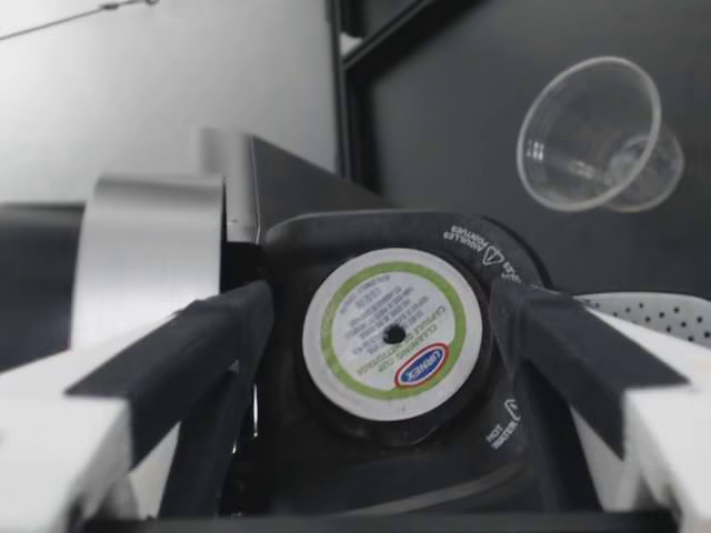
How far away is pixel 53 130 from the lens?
0.55 metres

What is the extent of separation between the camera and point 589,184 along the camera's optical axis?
46.8 centimetres

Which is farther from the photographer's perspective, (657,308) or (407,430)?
(657,308)

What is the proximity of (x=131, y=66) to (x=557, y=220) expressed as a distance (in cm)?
37.5

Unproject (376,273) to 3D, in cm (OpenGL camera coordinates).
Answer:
(0.0, -0.3, -21.1)

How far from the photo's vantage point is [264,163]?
30.2cm

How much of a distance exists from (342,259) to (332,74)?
0.55m

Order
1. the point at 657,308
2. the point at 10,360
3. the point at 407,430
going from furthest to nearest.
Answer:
1. the point at 657,308
2. the point at 407,430
3. the point at 10,360

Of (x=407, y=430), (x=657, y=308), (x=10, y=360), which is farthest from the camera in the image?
(x=657, y=308)

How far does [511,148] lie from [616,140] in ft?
0.29

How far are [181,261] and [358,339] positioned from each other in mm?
60

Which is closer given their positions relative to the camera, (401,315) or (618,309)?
(401,315)

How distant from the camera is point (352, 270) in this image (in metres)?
0.21

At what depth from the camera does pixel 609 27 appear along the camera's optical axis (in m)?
0.50

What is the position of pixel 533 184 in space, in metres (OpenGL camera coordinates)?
(0.096, 0.048, -0.436)

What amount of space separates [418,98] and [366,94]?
0.08 metres

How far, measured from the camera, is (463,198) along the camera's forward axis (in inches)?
22.58

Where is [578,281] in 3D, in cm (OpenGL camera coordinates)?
(13.5, -1.3, -47.8)

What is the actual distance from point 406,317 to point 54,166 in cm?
43.3

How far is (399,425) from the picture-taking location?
0.646 feet

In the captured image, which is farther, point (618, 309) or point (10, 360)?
point (618, 309)

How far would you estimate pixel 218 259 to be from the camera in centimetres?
17.1

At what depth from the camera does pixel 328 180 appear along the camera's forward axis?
323 millimetres
